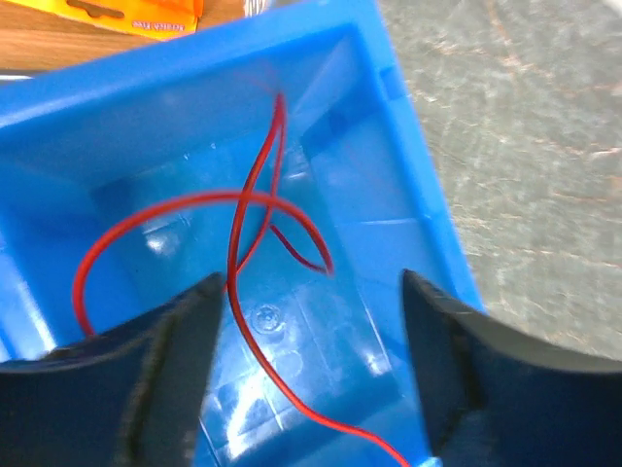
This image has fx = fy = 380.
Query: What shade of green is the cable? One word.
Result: Red
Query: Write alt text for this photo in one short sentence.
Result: A robot gripper hovers over a blue plastic bin with a curling red cable in it.
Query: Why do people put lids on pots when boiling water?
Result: To trap heat and boil faster
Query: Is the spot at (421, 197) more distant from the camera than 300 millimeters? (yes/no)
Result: No.
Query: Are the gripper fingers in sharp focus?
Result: No, they're blurry
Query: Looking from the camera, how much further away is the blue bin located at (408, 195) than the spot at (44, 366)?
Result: About 86 millimeters further away.
